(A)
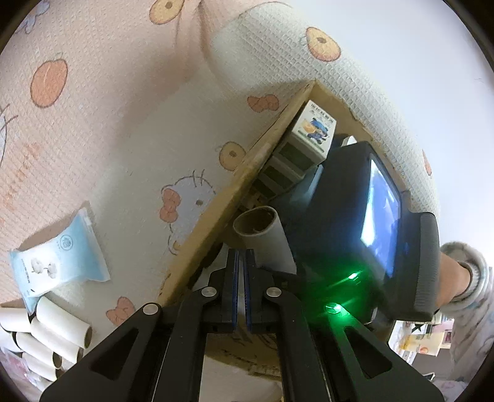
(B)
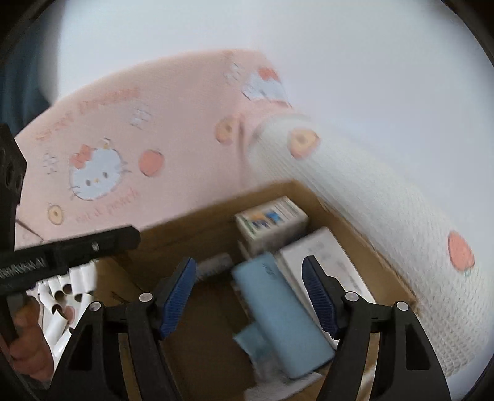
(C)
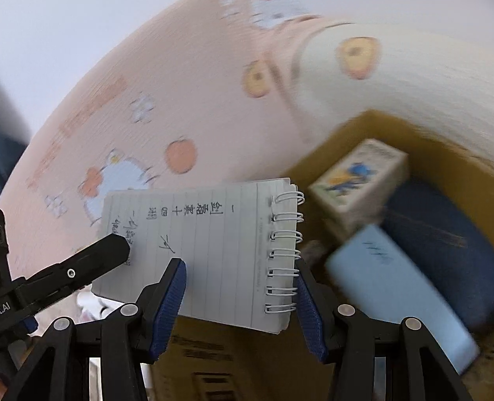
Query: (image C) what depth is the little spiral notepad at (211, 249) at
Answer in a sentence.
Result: That's 4.6 inches.
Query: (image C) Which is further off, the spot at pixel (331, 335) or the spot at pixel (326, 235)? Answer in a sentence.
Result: The spot at pixel (326, 235) is farther.
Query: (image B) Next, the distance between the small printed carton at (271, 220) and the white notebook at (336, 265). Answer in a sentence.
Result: It comes to 4.1 inches.
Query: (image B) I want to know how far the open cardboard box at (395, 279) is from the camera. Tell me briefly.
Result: Maybe 5.8 inches.
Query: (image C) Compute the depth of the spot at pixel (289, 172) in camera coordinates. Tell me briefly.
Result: 8.7 inches from the camera.
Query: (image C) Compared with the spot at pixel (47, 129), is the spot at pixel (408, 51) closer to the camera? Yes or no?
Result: yes
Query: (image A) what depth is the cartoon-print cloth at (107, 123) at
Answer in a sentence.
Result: I'd say 8.9 inches.
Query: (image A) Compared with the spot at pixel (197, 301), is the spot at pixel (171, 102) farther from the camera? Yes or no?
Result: yes
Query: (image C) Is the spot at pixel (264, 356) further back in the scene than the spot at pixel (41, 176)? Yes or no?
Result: no
